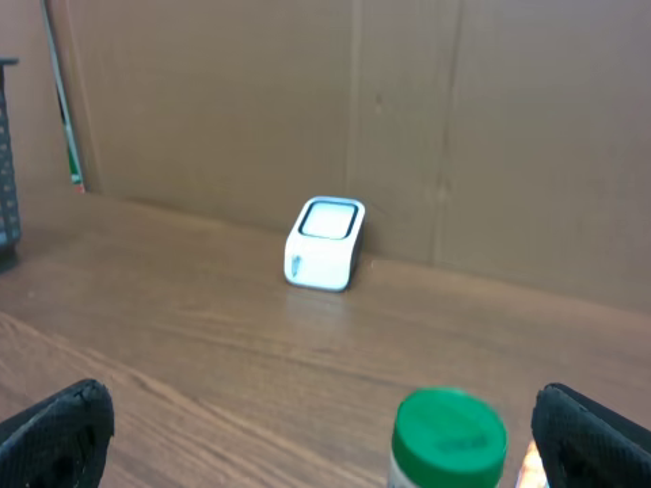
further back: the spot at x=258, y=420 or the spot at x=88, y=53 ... spot at x=88, y=53
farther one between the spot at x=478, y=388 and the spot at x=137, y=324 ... spot at x=137, y=324
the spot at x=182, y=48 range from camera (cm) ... 75
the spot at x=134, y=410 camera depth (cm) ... 38
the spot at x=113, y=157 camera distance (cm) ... 93
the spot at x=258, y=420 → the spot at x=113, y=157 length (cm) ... 76
